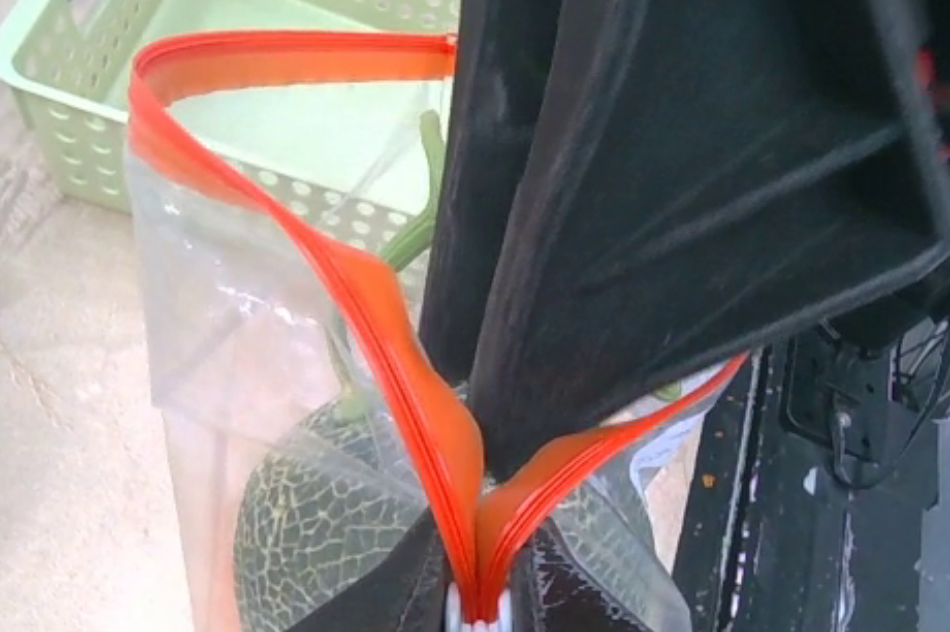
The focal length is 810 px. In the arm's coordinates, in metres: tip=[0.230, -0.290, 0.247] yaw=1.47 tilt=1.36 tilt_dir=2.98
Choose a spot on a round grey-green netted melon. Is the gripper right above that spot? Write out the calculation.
Round grey-green netted melon: pixel (325, 511)
Going straight down, the gripper lands at: (486, 513)
Offset right in the image ≈ -0.027 m
Offset up in the image ≈ 0.010 m
Image right, in the arm's axes = (cos(yaw), sin(yaw)) = (cos(1.47), sin(1.47)) = (0.101, 0.995)
Image up, in the arm's axes = (-sin(yaw), cos(yaw)) = (-0.995, 0.101)
Move = offset right × image right + offset up × image up = -0.027 × (0.101, 0.995) + 0.010 × (-0.995, 0.101) = (-0.013, -0.026) m
Target = tip + move = (0.230, -0.290) + (-0.013, -0.026) = (0.217, -0.316) m
Length of the move = √((-0.013)² + (-0.026)²) = 0.029 m
Lined up (within 0.02 m)? 0.029 ≥ 0.02, so no
